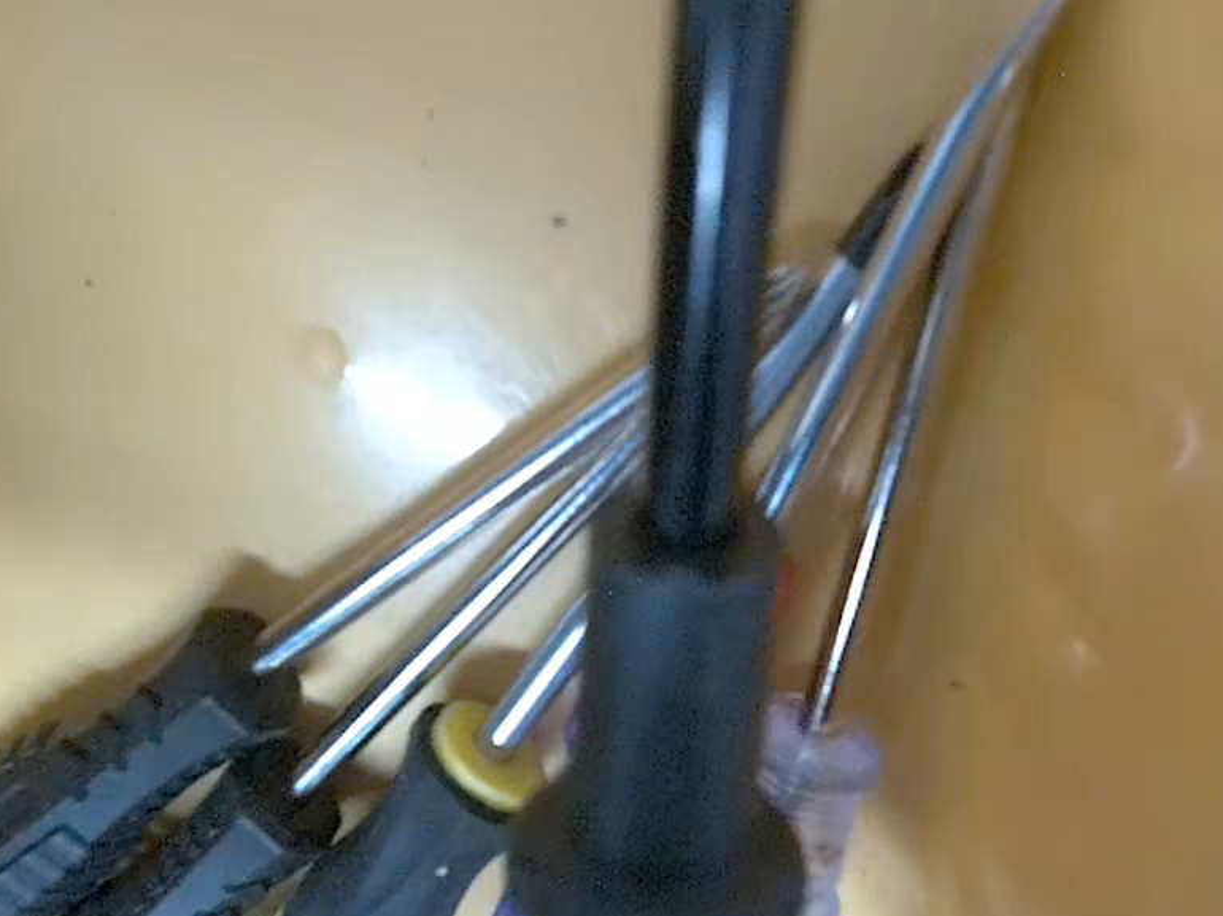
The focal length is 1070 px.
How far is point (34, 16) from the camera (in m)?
0.110
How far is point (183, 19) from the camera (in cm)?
10.9
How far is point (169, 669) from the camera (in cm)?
12.4
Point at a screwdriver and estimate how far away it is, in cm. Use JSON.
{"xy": [34, 826], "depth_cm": 13.0}
